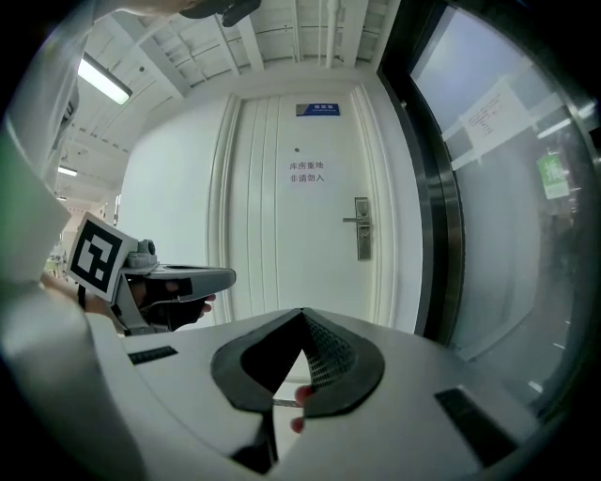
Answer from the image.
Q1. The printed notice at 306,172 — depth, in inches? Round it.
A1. About 29 inches from the camera.

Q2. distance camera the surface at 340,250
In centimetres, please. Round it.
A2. Looks like 72 centimetres.

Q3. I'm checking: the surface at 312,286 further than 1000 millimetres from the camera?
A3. Nope

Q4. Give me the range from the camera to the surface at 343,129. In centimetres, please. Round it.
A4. I'd say 73 centimetres.

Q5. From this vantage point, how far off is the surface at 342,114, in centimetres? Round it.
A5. Its depth is about 73 centimetres.

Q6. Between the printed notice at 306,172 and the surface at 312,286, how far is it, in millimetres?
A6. About 617 millimetres.

